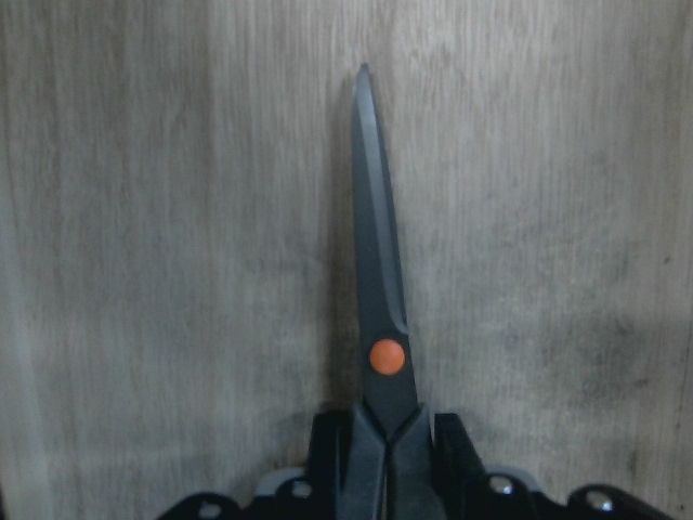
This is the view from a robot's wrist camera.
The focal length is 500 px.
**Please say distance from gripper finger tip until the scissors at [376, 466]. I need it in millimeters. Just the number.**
16

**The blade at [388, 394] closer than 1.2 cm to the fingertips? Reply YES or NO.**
NO.

